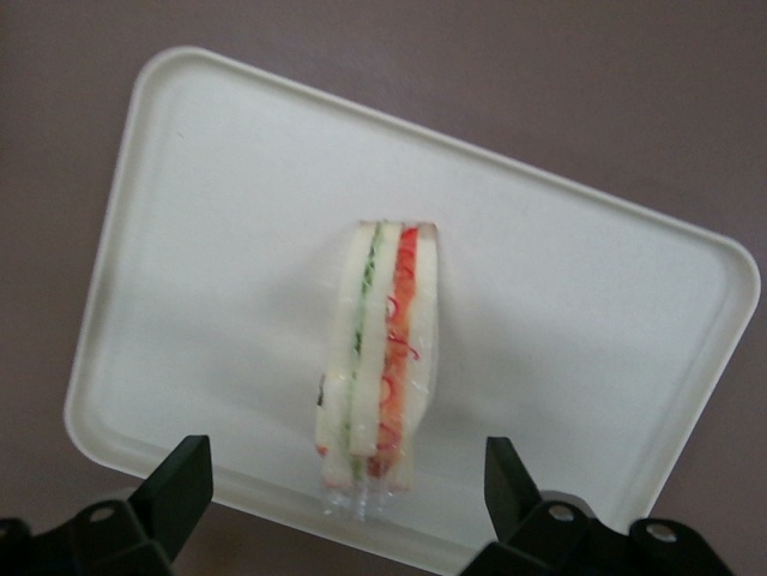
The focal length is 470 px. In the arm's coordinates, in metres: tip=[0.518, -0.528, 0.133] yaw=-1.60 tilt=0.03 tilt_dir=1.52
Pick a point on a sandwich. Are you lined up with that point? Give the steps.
Sandwich: at (378, 360)
Where the gripper would land: (365, 378)
Gap right in the picture ≈ 0.007 m
Gap up in the picture ≈ 0.009 m
Picture right, in the arm's axes = (cos(yaw), sin(yaw)) = (cos(-1.60), sin(-1.60)) = (-0.029, -1.000)
Picture up, in the arm's axes = (-sin(yaw), cos(yaw)) = (1.000, -0.029)
Move = gap right × picture right + gap up × picture up = 0.007 × (-0.029, -1.000) + 0.009 × (1.000, -0.029) = (0.009, -0.007) m
Goal = tip + move = (0.518, -0.528) + (0.009, -0.007) = (0.527, -0.535) m
Distance to move = √(0.009² + (-0.007)²) = 0.011 m
Lined up (within 0.02 m)? 0.011 < 0.02, so yes
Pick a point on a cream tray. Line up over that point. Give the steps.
Cream tray: at (599, 312)
Where the gripper would land: (365, 378)
Gap right in the picture ≈ 0.141 m
Gap up in the picture ≈ 0.019 m
Picture right, in the arm's axes = (cos(yaw), sin(yaw)) = (cos(-1.60), sin(-1.60)) = (-0.029, -1.000)
Picture up, in the arm's axes = (-sin(yaw), cos(yaw)) = (1.000, -0.029)
Move = gap right × picture right + gap up × picture up = 0.141 × (-0.029, -1.000) + 0.019 × (1.000, -0.029) = (0.015, -0.142) m
Goal = tip + move = (0.518, -0.528) + (0.015, -0.142) = (0.533, -0.670) m
Distance to move = √(0.015² + (-0.142)²) = 0.143 m
Lined up before moving (within 0.02 m)? 0.143 ≥ 0.02, so no
